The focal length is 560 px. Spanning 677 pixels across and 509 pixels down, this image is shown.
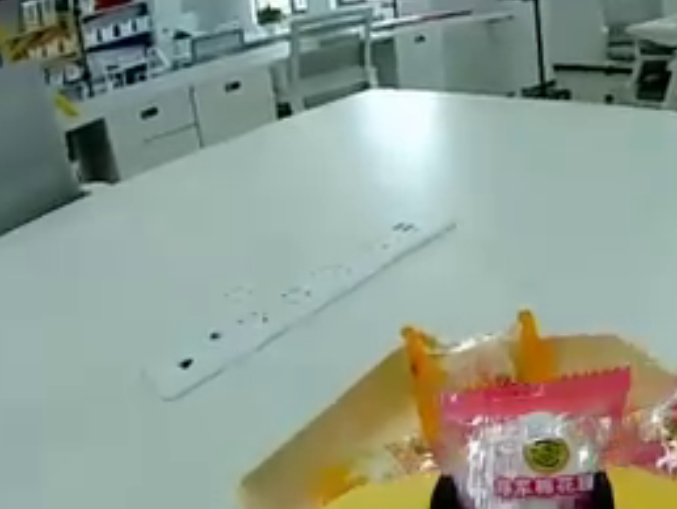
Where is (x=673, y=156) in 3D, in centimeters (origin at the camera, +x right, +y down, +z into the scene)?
(36.3, -10.7, 52.1)

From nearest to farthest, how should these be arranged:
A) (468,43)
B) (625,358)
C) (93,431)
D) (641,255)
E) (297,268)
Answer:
(625,358) < (93,431) < (641,255) < (297,268) < (468,43)

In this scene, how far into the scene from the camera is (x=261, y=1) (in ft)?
18.846

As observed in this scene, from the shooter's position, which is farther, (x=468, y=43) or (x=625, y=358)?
(x=468, y=43)

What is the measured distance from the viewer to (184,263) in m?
0.534

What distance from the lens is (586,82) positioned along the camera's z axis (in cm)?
415.8

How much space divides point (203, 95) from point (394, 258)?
2.031 meters

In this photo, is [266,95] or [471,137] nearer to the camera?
[471,137]

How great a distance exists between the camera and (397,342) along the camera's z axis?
0.348 m

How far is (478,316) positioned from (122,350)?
0.274m

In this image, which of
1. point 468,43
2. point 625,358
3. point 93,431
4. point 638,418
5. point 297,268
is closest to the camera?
point 638,418

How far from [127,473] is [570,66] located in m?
5.148

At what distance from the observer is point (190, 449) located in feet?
0.981

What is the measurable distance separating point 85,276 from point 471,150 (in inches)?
19.05

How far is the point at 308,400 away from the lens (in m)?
0.317

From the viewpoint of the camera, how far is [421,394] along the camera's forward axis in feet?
0.849

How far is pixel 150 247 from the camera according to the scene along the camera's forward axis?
1.944 ft

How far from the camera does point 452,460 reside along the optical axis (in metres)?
0.111

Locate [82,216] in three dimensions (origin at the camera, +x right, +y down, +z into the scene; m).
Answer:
(-0.391, -0.046, 0.767)

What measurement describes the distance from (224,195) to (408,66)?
8.051ft

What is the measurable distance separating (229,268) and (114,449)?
0.724ft

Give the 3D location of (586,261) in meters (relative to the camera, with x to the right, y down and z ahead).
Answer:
(0.181, 0.006, 0.378)

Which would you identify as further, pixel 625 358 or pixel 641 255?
pixel 641 255
